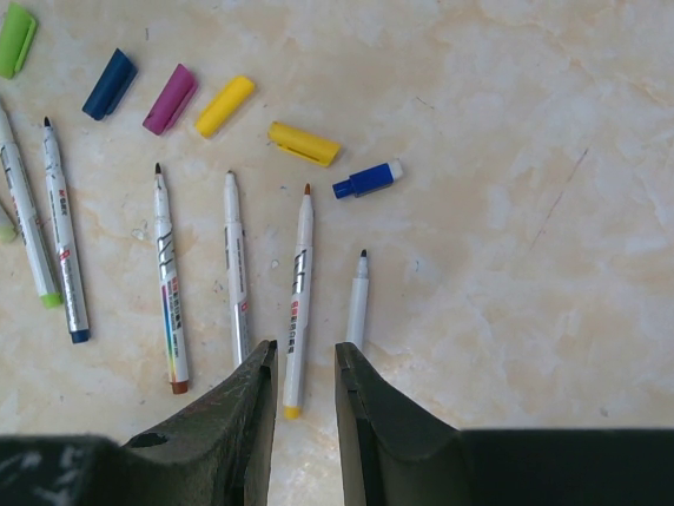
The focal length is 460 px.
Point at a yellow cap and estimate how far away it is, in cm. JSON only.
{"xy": [317, 150], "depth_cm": 26.1}
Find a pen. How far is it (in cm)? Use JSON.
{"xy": [302, 264], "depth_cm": 26.4}
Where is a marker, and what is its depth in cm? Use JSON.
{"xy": [66, 253], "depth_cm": 26.9}
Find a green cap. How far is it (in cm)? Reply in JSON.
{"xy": [19, 26], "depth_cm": 26.7}
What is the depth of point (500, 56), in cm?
26.6
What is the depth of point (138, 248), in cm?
27.6
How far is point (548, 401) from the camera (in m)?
0.269
